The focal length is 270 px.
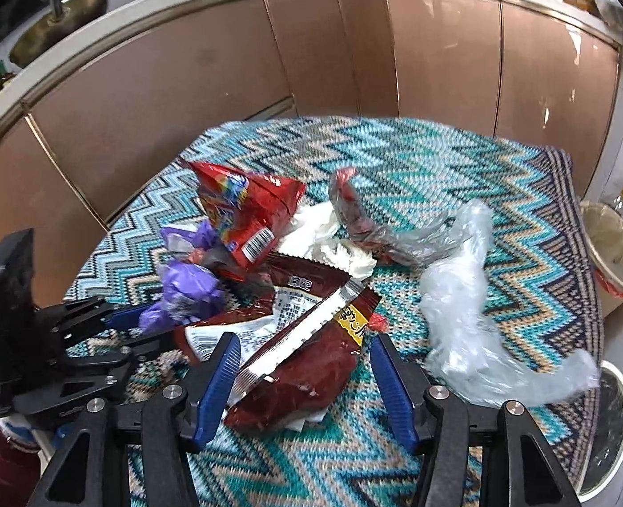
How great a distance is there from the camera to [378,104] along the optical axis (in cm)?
95.3

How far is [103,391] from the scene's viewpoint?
0.11 m

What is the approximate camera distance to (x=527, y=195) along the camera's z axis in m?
0.22

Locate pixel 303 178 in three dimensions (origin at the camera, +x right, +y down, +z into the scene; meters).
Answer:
(-0.008, -0.083, 0.296)

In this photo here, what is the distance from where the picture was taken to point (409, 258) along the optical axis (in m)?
0.18

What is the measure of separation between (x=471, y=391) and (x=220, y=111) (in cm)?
64.8

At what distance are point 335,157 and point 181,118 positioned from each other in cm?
38.2

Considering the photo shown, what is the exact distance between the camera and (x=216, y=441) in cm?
14.2

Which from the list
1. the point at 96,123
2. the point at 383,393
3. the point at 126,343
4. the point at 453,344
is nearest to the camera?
the point at 383,393

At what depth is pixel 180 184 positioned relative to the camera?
0.35 meters

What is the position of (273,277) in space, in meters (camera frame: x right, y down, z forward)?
(-0.023, 0.015, 0.169)

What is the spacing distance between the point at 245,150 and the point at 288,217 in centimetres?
22.6

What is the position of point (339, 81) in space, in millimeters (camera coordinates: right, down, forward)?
(94, -555, 758)

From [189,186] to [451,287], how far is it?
1.114 feet

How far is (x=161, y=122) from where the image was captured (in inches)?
17.67

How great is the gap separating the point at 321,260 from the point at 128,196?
0.49 metres

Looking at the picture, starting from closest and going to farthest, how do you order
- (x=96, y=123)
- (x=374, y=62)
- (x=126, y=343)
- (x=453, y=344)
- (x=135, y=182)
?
(x=453, y=344) → (x=126, y=343) → (x=96, y=123) → (x=135, y=182) → (x=374, y=62)

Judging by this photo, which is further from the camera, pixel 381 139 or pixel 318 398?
pixel 381 139

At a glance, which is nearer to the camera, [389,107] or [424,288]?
[424,288]

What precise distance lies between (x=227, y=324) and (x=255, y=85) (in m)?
0.61

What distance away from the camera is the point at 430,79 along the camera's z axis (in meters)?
0.86

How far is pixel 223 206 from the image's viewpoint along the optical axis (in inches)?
7.36

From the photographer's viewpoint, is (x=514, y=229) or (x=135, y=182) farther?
(x=135, y=182)
